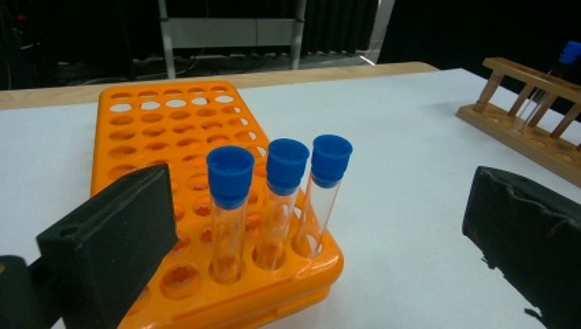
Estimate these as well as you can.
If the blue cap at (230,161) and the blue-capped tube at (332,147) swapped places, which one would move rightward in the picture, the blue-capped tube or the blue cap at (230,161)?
The blue cap.
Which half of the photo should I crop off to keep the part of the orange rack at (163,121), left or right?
Right.
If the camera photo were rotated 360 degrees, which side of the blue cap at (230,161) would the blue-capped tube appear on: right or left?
Right.
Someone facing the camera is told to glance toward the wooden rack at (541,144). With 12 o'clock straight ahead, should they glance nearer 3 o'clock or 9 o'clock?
9 o'clock.
